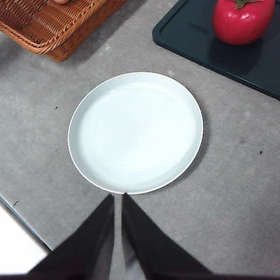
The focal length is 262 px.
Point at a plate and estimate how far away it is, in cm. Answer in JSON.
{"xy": [135, 131], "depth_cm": 37.2}
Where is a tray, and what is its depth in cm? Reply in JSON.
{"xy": [275, 65], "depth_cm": 36.2}
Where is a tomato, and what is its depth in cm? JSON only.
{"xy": [243, 20], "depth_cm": 34.0}
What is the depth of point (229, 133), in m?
0.342
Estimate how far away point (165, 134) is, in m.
0.359
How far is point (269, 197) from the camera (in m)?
0.300
